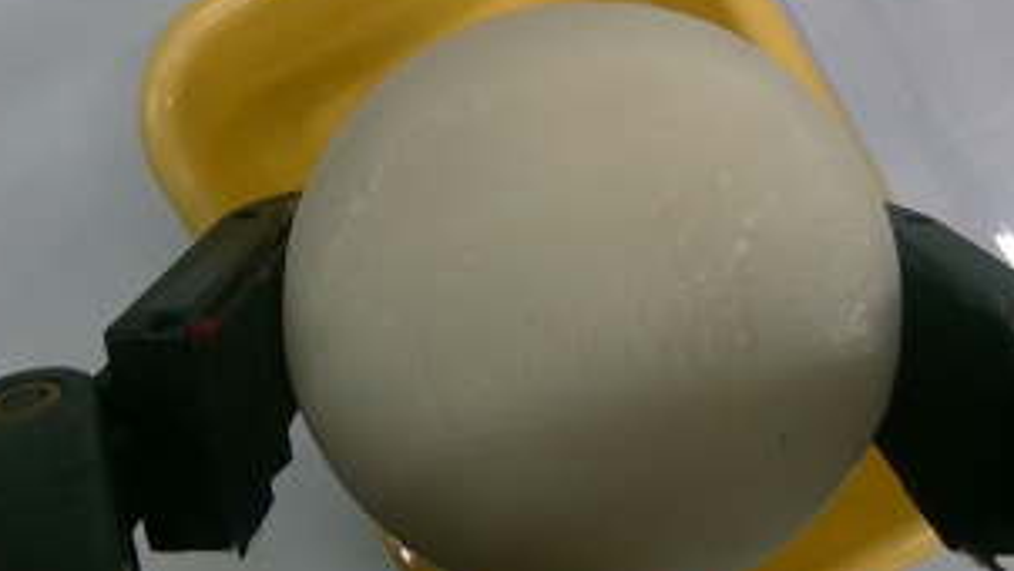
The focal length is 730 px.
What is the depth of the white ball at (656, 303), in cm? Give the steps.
True span ~ 6.3 cm
Edges: (287, 303), (898, 303)
Span in the image = 898 - 287 = 611 px
Depth = focal length * true span / span in the image = 730 * 6.3 / 611 = 7.5 cm
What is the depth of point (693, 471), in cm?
6.9
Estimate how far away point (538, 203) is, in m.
0.069
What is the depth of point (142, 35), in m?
0.147
